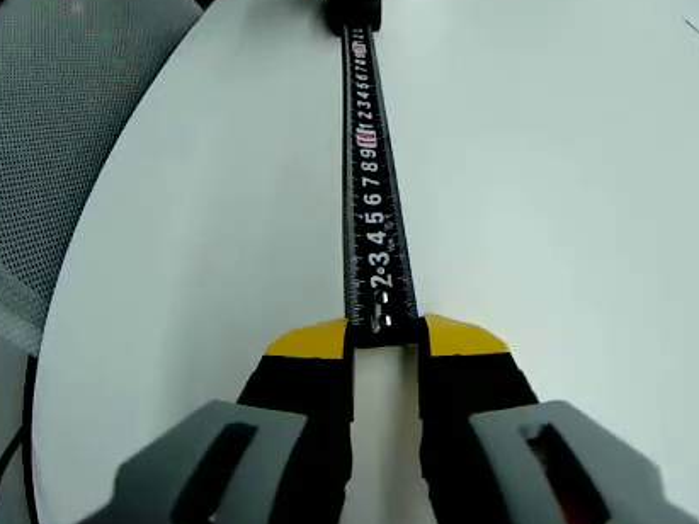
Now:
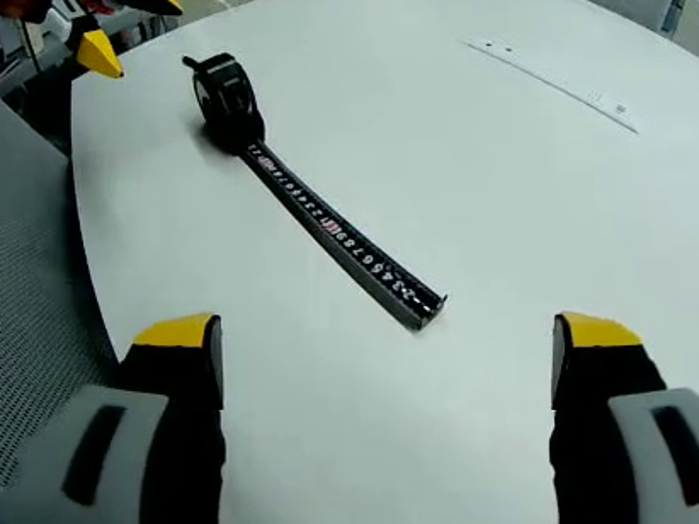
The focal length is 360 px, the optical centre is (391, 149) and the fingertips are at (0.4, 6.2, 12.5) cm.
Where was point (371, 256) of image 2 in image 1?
[383, 197]
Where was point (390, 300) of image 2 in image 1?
[353, 270]
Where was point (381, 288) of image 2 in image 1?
[352, 245]
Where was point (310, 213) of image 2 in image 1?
[356, 112]
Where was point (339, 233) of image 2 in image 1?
[367, 149]
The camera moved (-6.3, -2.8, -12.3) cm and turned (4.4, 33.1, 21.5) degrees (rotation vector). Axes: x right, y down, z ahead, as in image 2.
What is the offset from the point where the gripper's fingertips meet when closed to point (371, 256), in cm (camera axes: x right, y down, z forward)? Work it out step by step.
In image 1: (383, 197)
Lens distortion: small
Corrected for the turn = (383, 197) rotated by (-4.4, -33.1, -21.5) degrees = (180, 282)
Parallax in x = 180 - 371 = -191 px
Pixels from centre = 180 - 391 = -211 px
Depth = (focal length × move right - pixels from centre × move ahead) / parallax = (360 × (-6.3) - (-211) × (-12.3)) / (-191) = (-2268 - 2595.3) / (-191) = -4863.3 / (-191) = 25.5 cm
Right of the camera ≈ -1.4 cm
Down from the camera ≈ 7.8 cm
From the fingertips = (right, down, depth) - fingertips = (-1.4, 7.8, 25.5) - (0.4, 6.2, 12.5) = (-1.8, 1.6, 13.0) cm
Between the fingers? no
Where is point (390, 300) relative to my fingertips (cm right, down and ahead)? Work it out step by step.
In image 1: (353, 270)
Lens distortion: small
Corrected for the turn = (353, 270) rotated by (-4.4, -33.1, -21.5) degrees = (174, 387)
Parallax in x = 174 - 390 = -216 px
Pixels from centre = 174 - 391 = -217 px
Depth = (focal length × move right - pixels from centre × move ahead) / parallax = (360 × (-6.3) - (-217) × (-12.3)) / (-216) = (-2268 - 2669.1) / (-216) = -4937.1 / (-216) = 22.9 cm
Right of the camera ≈ -0.1 cm
Down from the camera ≈ 10.2 cm
From the fingertips = (right, down, depth) - fingertips = (-0.1, 10.2, 22.9) - (0.4, 6.2, 12.5) = (-0.5, 4.0, 10.4) cm
Between the fingers? no
